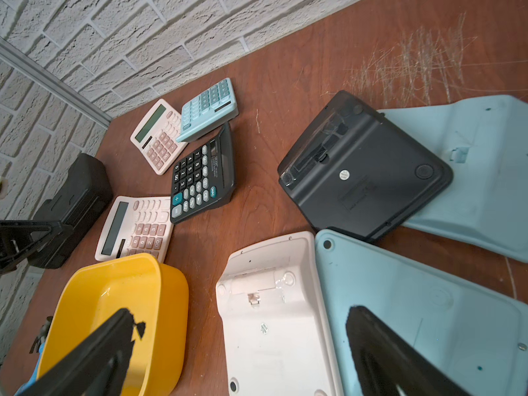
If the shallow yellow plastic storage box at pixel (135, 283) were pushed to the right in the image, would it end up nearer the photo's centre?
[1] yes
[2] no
1
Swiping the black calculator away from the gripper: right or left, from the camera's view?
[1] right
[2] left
2
